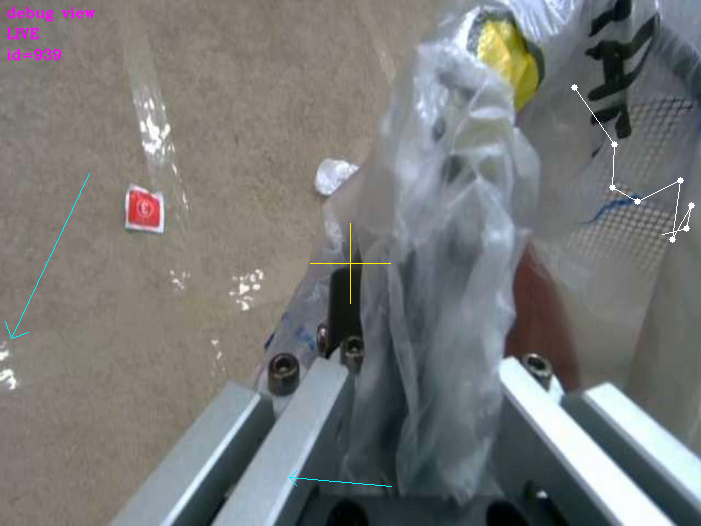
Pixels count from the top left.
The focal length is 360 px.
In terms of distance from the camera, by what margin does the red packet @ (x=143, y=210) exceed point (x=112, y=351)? 66 millimeters.
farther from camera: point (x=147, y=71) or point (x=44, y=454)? Point (x=147, y=71).
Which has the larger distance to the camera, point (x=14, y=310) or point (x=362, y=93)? Point (x=362, y=93).
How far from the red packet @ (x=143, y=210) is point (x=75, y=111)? 145 millimeters.
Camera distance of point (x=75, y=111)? 497 millimeters.
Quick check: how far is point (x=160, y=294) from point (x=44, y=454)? 170 millimeters.
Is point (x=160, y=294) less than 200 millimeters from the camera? No.
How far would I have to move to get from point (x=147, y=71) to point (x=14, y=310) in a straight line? 324 millimeters.
